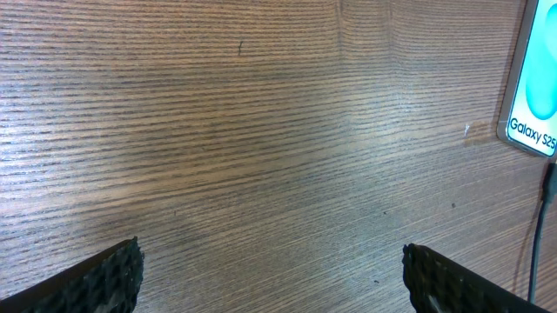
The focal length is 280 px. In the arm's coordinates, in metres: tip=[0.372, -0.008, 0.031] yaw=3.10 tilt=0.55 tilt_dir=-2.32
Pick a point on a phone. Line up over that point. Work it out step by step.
Phone: at (526, 126)
Where the gripper would land: (240, 221)
Error right in the image ~ 0.227 m
Error up in the image ~ 0.054 m
Image right, in the arm's axes = (cos(yaw), sin(yaw)) = (cos(3.10), sin(3.10)) = (-0.999, 0.042)
Image up, in the arm's axes = (-sin(yaw), cos(yaw)) = (-0.042, -0.999)
Move = error right * image right + error up * image up = 0.227 * (-0.999, 0.042) + 0.054 * (-0.042, -0.999) = (-0.229, -0.044) m
Goal = tip + move = (0.372, -0.008) + (-0.229, -0.044) = (0.143, -0.052) m
Distance to move = sqrt((-0.229)**2 + (-0.044)**2) = 0.233 m
Lined up already (within 0.02 m)? 0.233 >= 0.02, so no
